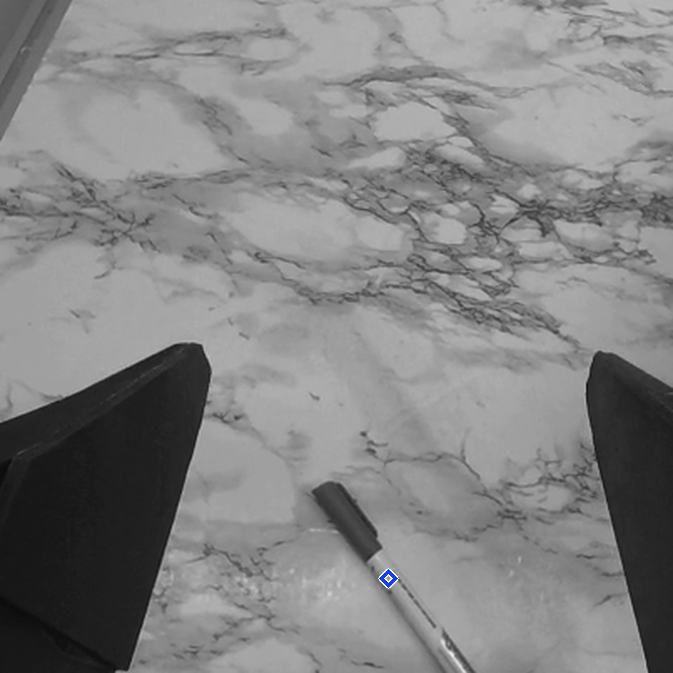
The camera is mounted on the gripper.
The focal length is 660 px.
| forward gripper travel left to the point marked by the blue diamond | 0.4 in. |
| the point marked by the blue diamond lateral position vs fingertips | 0.3 in left. |
